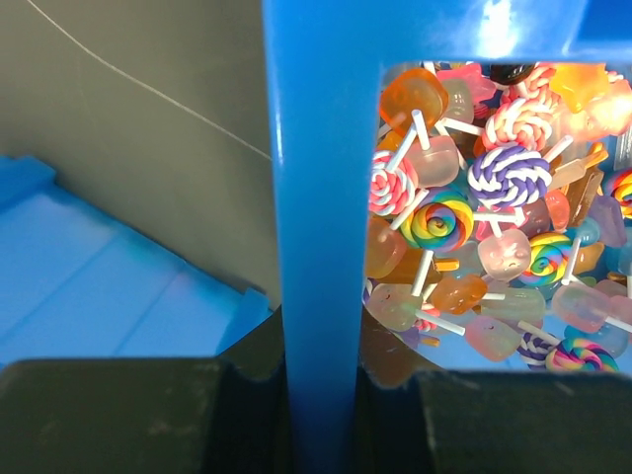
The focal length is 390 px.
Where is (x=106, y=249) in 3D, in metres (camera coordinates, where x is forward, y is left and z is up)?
(0.199, 0.111, -0.006)

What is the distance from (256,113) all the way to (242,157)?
23mm

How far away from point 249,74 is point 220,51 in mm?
15

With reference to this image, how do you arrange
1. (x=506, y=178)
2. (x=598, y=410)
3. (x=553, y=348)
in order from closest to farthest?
(x=598, y=410) → (x=506, y=178) → (x=553, y=348)

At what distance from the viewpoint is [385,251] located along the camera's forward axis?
0.159m

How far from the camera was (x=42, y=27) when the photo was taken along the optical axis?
0.560 ft

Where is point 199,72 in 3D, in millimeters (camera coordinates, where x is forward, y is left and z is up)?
(171, 54, 74)

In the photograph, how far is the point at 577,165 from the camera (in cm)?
15.4

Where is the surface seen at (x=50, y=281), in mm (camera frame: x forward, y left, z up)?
(169, 120, -20)

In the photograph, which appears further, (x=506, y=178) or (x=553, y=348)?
(x=553, y=348)

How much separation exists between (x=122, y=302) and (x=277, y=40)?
0.176 m

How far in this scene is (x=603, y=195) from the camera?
6.34 inches

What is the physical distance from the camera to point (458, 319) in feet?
0.572

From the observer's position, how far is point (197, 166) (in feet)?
0.641

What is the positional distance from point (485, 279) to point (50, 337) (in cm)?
18.4

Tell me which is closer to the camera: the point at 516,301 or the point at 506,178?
the point at 506,178

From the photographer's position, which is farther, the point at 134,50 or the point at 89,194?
the point at 89,194

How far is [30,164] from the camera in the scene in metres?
0.197

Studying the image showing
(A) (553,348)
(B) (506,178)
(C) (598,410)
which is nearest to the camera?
(C) (598,410)

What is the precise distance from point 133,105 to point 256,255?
97 mm

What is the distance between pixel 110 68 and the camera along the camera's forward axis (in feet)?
0.578

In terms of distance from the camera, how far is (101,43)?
0.171 metres

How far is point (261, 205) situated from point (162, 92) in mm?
70
